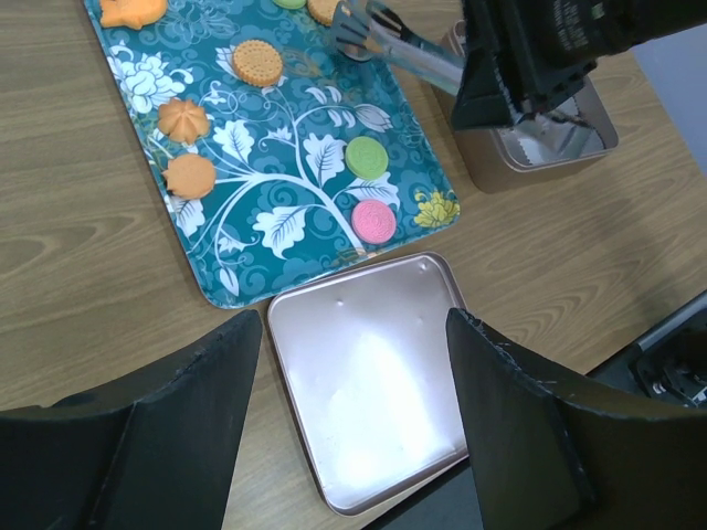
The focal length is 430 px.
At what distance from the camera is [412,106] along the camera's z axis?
47.5cm

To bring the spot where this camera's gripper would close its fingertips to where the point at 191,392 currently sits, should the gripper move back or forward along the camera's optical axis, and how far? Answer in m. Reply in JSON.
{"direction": "back", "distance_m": 0.060}

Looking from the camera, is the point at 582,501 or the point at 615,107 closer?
the point at 582,501

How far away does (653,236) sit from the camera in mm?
561

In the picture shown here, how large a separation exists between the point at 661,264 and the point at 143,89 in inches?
24.52

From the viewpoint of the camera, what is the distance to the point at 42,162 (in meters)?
0.325

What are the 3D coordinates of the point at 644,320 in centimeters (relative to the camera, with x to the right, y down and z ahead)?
(34.4, 6.3, 51.2)

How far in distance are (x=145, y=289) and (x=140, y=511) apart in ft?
0.932

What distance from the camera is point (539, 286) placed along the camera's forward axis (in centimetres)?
46.8

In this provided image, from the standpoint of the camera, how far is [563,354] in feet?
1.488

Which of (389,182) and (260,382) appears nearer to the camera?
(260,382)

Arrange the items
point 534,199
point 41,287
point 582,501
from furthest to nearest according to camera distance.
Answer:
point 534,199 > point 41,287 > point 582,501

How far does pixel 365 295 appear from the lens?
38.9cm

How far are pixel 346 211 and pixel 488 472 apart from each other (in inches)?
12.46

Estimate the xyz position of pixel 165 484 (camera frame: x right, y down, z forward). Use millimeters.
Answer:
(-35, 39, 77)

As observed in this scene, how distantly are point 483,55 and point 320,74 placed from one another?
0.196 metres

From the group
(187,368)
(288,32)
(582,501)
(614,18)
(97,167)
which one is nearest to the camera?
(582,501)

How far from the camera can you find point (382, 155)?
42.8 centimetres

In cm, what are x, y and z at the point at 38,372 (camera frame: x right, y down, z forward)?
(-21.6, 7.1, 28.9)

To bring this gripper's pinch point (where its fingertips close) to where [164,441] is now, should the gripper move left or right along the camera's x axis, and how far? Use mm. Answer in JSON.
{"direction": "left", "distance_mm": 33}

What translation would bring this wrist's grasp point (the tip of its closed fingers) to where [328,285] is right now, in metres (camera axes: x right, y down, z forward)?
(-0.023, -0.003, 0.229)

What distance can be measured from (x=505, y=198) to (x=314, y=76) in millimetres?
245

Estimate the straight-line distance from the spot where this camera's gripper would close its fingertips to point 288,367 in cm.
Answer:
21.4

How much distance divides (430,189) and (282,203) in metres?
0.157

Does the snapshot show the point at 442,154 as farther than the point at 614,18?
Yes

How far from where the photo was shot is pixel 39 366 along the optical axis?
0.290 m

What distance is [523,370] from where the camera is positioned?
91 mm
